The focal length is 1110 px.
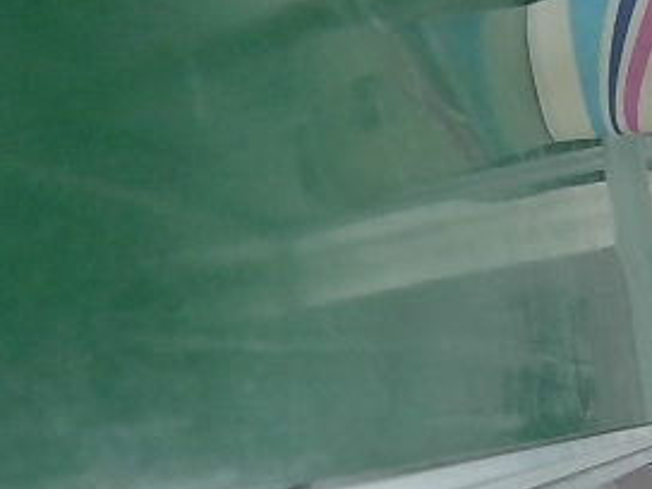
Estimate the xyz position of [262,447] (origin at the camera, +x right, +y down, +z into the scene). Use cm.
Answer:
(-0.9, 2.8, 15.1)

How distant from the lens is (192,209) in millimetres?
145

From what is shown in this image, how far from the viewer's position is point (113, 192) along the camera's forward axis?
13.0 cm

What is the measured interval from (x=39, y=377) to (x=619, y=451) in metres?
0.392

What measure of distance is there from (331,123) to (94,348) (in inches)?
3.46

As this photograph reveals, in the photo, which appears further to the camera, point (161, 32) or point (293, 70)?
point (293, 70)

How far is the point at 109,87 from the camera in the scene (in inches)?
5.23

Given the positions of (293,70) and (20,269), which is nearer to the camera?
(20,269)

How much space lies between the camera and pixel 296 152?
7.10 inches

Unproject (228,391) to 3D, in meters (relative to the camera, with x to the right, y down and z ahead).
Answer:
(-0.012, 0.019, 0.145)

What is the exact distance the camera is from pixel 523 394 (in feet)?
0.990

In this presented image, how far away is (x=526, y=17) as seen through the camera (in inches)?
16.55

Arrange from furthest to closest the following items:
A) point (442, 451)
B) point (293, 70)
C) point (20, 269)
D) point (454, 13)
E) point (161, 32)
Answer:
point (454, 13)
point (442, 451)
point (293, 70)
point (161, 32)
point (20, 269)

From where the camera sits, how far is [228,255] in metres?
0.151

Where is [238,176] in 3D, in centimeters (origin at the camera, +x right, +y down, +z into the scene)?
(-1.2, -0.9, 15.9)

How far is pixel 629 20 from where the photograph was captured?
1.336 feet

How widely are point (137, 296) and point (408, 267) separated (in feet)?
0.335

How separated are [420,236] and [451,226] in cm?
2.7

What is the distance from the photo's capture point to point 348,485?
175mm

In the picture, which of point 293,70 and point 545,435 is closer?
point 293,70

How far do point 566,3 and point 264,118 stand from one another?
0.284 m

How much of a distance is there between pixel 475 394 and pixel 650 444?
345 millimetres

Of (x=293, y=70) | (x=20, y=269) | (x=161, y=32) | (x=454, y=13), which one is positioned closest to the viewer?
(x=20, y=269)
